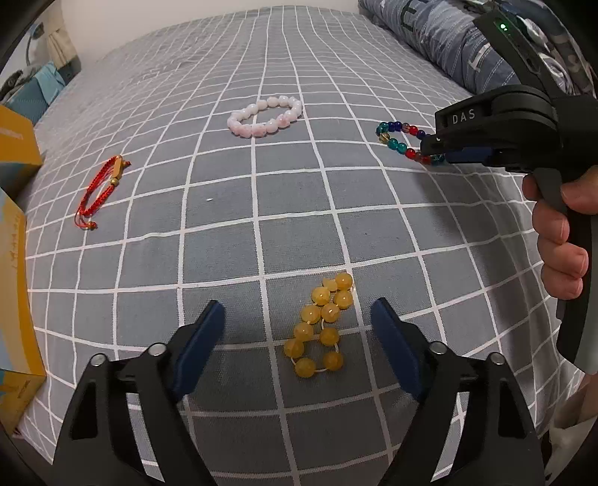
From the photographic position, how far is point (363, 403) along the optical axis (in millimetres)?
93

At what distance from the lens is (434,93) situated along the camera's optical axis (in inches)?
11.04

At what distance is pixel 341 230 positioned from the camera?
139mm

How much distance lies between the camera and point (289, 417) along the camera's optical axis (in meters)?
0.089

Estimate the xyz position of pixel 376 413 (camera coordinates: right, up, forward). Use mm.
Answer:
(41, -86, 90)

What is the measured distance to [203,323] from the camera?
0.087 meters

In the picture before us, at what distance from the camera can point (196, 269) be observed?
0.407ft

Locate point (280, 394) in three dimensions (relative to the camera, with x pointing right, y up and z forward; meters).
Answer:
(-0.008, -0.073, 0.095)

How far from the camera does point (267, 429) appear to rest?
0.085 meters

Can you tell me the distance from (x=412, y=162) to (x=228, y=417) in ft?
0.740

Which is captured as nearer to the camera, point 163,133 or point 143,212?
point 143,212

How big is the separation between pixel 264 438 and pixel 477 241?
0.638 feet

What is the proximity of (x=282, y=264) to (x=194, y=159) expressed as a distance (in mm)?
117

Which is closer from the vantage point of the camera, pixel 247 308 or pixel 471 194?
pixel 247 308

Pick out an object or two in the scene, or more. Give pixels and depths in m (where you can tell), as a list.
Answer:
- checked bedspread [224, 243]: 0.132 m
- pink bead bracelet [265, 116]
- red cord bracelet [101, 191]
- yellow bead bracelet [320, 327]

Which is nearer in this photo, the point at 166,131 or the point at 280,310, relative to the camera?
the point at 280,310

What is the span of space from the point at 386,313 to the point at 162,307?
0.119m

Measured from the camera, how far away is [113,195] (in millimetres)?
147
